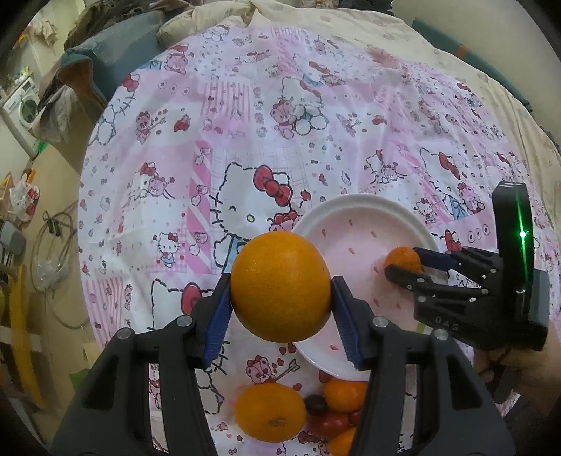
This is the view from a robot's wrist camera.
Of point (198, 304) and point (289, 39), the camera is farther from point (289, 39).
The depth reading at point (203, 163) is 24.7 cm.
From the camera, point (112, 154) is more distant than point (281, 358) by 4.1 cm.
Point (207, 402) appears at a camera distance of 13.8 cm.
